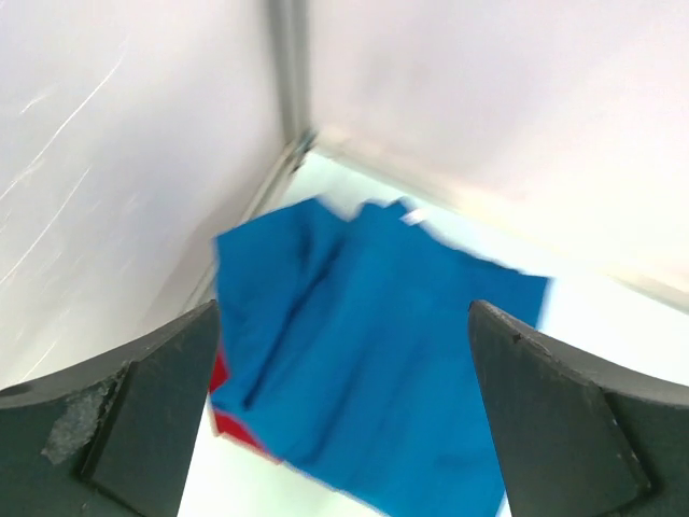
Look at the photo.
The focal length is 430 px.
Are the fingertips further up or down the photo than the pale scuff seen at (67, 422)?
Up.
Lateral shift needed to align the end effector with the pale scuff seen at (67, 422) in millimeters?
Left by 43 millimetres.
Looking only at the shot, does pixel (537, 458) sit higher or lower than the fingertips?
Lower.
